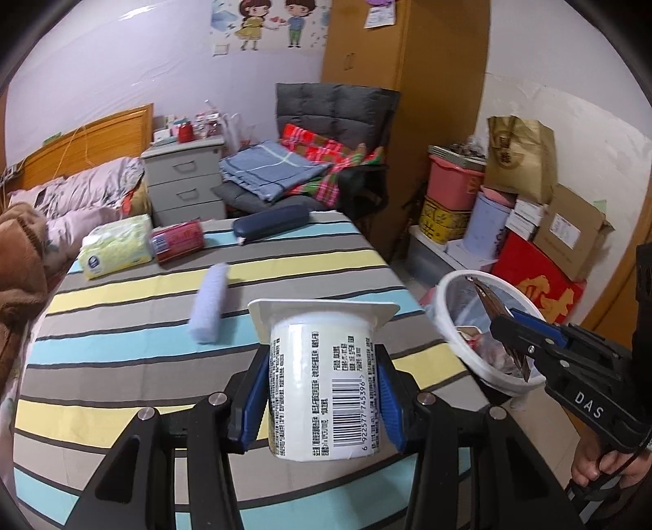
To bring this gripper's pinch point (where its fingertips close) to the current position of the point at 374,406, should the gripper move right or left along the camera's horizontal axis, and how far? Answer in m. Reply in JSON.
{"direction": "right", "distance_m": 0.019}

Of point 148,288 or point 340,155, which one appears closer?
point 148,288

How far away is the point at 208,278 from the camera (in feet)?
0.91

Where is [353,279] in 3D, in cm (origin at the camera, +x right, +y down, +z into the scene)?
(4.2, -0.8, 34.6)

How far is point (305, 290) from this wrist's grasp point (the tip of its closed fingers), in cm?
19.1

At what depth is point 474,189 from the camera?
868 mm

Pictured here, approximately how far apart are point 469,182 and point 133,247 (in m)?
1.10

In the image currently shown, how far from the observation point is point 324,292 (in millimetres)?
320

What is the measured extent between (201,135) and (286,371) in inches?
50.30

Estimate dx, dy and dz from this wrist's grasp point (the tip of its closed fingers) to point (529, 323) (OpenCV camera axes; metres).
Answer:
(0.149, -0.007, 0.004)

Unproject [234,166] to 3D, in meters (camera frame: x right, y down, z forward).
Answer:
(-0.305, -0.407, 0.753)

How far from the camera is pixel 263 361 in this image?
9.4cm

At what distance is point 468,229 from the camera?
3.138 ft

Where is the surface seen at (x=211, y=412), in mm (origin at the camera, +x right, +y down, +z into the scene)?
(-35, 39, 65)

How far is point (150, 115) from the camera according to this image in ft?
2.89

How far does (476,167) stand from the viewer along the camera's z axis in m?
0.80

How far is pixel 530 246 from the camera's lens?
0.68m

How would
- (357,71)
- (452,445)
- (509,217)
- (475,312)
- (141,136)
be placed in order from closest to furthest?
(452,445), (475,312), (509,217), (357,71), (141,136)

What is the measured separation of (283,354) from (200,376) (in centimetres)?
17.0

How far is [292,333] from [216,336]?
182 millimetres

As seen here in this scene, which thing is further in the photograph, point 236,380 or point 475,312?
point 475,312

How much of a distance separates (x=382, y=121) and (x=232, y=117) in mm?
834

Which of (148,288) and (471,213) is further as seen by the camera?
(471,213)

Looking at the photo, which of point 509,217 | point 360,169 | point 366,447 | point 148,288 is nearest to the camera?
point 366,447

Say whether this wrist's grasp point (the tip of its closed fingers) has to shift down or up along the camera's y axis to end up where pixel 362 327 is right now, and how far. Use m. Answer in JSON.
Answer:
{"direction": "up", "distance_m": 0.019}

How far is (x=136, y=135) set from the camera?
89.1cm

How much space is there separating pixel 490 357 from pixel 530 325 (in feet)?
0.64
